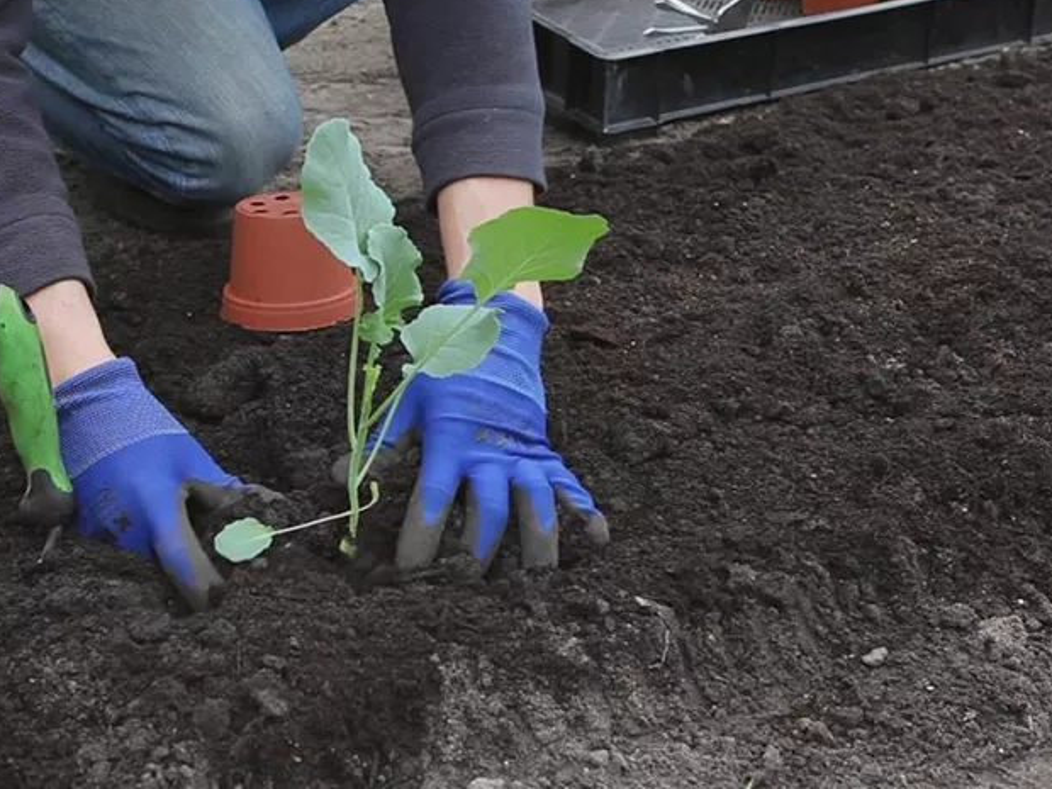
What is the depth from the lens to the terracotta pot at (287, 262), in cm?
219.1
